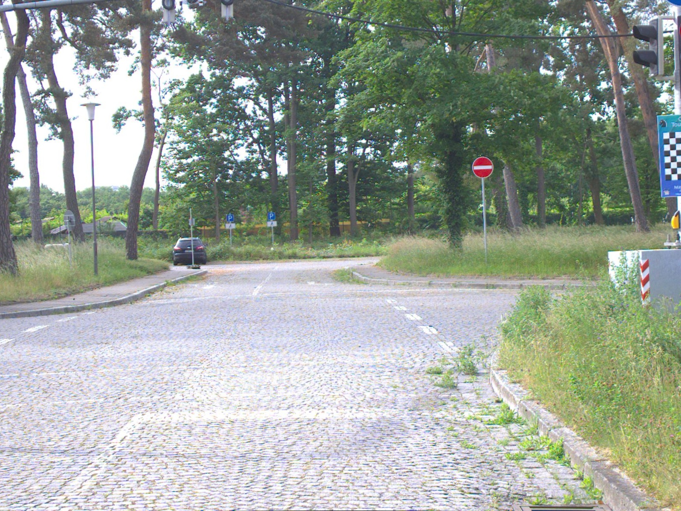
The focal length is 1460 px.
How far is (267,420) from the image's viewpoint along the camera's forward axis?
11.7m

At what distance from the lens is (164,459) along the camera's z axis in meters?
9.73

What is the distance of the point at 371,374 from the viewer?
49.4 feet

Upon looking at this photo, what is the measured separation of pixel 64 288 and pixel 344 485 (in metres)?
29.8

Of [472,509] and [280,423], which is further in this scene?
[280,423]

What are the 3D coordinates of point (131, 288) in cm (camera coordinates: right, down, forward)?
(-584, 93, 4078)

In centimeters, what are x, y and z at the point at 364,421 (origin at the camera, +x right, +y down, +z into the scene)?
(19, 131, 1159)

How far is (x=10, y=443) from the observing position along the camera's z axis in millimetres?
10799

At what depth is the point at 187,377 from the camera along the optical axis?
15.4 m

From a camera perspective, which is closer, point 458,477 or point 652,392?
point 458,477

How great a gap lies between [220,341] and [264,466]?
422 inches

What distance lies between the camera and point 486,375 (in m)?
14.7

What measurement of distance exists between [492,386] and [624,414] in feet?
14.5

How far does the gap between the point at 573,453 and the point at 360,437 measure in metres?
1.76

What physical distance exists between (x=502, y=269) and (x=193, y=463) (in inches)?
1223

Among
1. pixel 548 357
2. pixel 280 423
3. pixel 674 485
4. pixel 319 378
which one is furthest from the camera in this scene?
pixel 319 378

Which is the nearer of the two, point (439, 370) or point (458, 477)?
point (458, 477)

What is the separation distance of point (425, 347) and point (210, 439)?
25.9ft

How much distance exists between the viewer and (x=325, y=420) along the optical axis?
11632 millimetres

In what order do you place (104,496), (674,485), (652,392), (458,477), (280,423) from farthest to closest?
(280,423), (652,392), (458,477), (104,496), (674,485)

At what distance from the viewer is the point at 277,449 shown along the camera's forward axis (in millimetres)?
10095

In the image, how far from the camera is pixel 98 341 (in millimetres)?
21029

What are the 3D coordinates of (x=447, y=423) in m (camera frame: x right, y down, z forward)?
(0.84, 1.31, 11.50)
